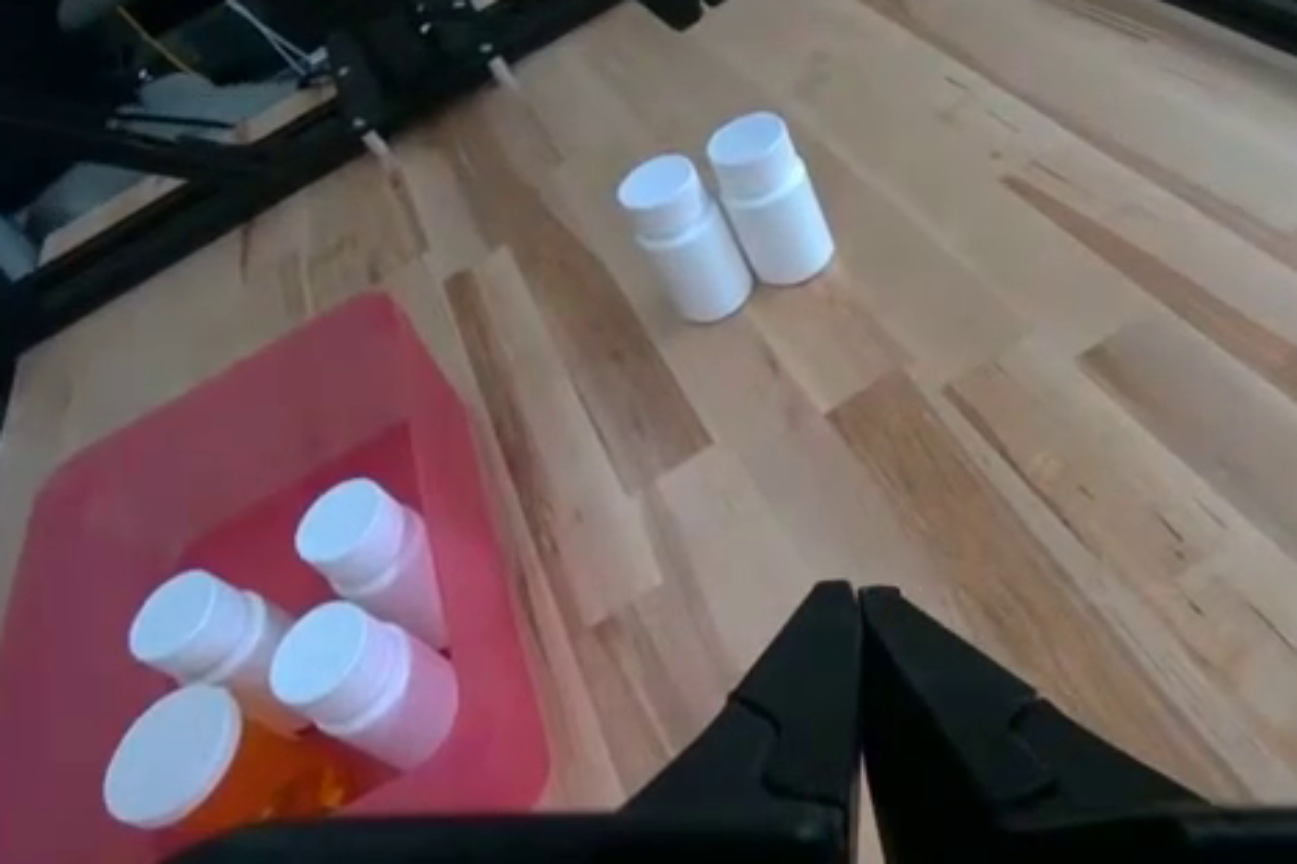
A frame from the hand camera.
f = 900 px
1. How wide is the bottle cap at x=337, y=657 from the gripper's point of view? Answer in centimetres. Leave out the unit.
3.8
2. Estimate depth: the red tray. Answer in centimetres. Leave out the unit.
44.0
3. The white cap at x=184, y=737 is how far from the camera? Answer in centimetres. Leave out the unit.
29.0
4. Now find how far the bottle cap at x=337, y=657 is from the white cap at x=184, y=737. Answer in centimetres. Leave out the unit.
6.2
